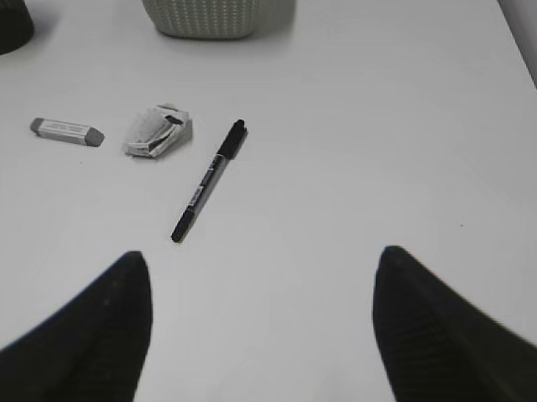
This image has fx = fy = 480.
Tell me the sideways offset of the pen at pixel x=234, y=137 relative to the end effector. Use centimeters. Tell me briefly.
=> 2.3 cm left or so.
How far away does the pen at pixel x=234, y=137 sit from the point where this was shot (centimeters)? Tell me briefly.
=> The camera is 44.8 cm from the pen at pixel x=234, y=137.
